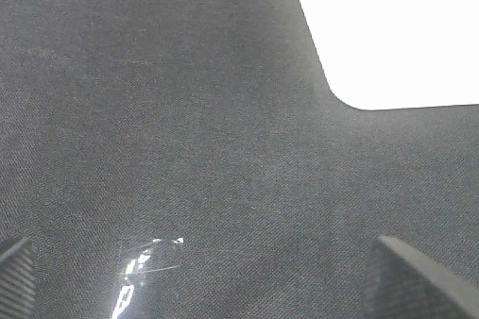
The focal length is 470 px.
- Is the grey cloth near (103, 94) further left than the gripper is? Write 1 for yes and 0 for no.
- 1
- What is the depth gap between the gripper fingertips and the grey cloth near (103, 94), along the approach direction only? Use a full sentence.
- Moving straight along its axis, the tool tip reaches the level of the grey cloth near (103, 94) after 31.2 centimetres.
